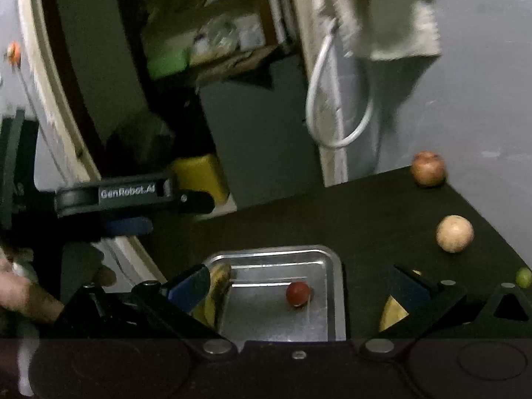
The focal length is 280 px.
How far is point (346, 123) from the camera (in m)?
0.722
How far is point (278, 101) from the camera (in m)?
1.039
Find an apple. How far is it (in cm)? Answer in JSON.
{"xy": [428, 169], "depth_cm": 43.4}
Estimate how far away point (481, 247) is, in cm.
33.9
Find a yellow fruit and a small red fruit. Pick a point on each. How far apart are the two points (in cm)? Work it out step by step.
Yellow fruit: pixel (392, 311), depth ≈ 26.4 cm
Small red fruit: pixel (298, 294), depth ≈ 31.4 cm
Gap in the image plane ≈ 10.0 cm
Depth gap = 31.4 - 26.4 = 5.0 cm
Distance = sqrt(gap in the image plane^2 + depth gap^2) = sqrt(10.0^2 + 5.0^2) = 11.2 cm
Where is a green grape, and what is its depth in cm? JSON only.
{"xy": [524, 277], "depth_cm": 26.1}
